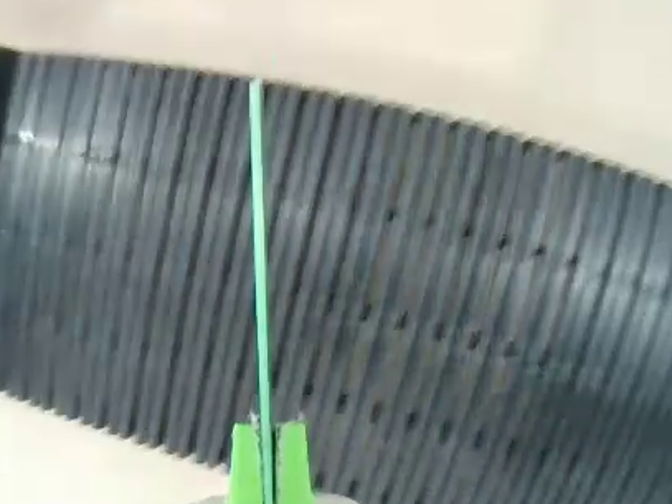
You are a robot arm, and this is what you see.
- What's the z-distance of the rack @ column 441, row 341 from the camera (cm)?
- roughly 25.0 centimeters
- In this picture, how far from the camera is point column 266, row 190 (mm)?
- roughly 252 millimeters
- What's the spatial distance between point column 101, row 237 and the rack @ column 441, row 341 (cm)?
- roughly 16.1 centimeters
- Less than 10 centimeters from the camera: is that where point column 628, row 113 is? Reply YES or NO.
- NO
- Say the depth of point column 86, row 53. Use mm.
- roughly 277 millimeters
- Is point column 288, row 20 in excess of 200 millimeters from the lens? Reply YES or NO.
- YES
